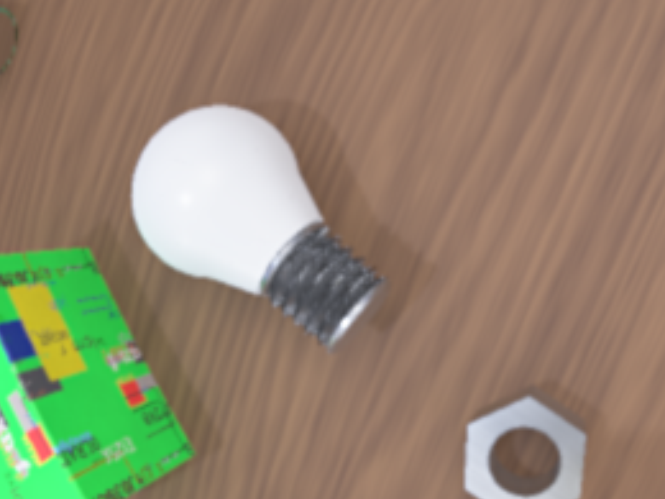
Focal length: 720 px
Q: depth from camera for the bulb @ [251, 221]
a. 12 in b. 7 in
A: b
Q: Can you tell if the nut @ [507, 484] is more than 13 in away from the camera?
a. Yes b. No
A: b
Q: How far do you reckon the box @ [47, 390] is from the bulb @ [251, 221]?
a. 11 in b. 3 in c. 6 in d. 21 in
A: b
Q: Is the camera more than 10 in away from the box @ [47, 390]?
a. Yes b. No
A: b
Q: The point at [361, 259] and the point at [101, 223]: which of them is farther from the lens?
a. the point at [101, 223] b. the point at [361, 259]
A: a
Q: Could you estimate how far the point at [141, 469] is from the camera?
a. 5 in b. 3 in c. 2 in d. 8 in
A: d
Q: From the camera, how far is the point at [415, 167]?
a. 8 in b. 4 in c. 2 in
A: a
